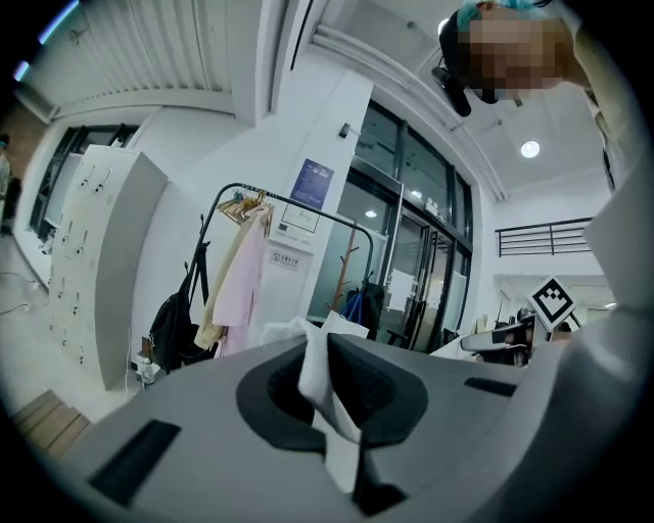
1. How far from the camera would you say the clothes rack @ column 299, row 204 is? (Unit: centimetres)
approximately 89.9 centimetres
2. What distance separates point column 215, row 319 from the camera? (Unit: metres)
approximately 0.491 metres
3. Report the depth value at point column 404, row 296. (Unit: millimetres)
approximately 2082 millimetres
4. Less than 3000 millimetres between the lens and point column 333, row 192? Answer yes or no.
yes
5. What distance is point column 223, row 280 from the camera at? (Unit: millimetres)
approximately 544 millimetres
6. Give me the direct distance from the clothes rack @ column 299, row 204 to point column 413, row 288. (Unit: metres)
approximately 2.096 metres
